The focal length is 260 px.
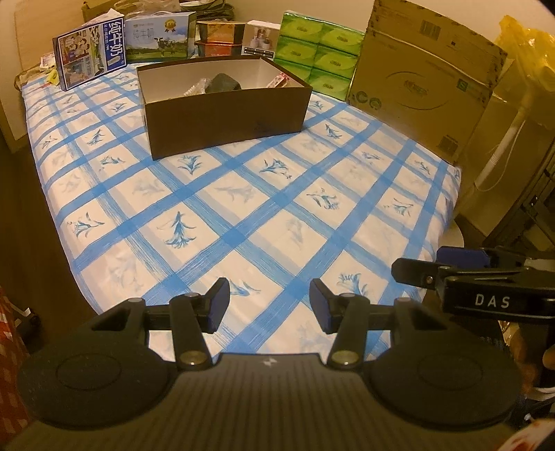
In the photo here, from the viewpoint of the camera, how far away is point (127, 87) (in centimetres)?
64.6

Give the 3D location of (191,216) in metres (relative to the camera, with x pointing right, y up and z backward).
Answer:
(-0.117, 0.006, -0.376)

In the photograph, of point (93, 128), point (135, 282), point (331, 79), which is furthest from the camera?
point (331, 79)

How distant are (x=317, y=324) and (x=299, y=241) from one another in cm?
12.6

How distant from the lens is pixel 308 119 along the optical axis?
62.0 centimetres

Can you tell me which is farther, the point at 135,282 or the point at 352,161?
the point at 352,161

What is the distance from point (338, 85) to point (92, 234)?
77.4cm

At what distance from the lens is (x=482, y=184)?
2.645 ft

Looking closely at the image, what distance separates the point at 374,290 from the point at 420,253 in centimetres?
13.0

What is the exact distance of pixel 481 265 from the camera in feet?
0.561

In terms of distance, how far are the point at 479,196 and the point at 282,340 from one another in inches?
51.08

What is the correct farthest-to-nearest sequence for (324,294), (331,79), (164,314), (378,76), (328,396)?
(331,79), (378,76), (324,294), (164,314), (328,396)

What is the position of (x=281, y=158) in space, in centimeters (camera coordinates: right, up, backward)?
(2.3, 12.0, -49.5)

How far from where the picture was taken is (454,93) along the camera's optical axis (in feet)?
1.629

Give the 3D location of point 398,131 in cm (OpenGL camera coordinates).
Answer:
(38.6, 26.6, -67.8)

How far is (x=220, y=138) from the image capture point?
1.585 feet

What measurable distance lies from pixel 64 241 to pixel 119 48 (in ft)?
2.749

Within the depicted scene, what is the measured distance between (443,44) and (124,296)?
0.849m

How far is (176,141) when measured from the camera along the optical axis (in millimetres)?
438

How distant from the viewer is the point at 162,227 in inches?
13.93

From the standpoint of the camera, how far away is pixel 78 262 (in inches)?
11.48

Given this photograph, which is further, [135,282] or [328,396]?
[135,282]
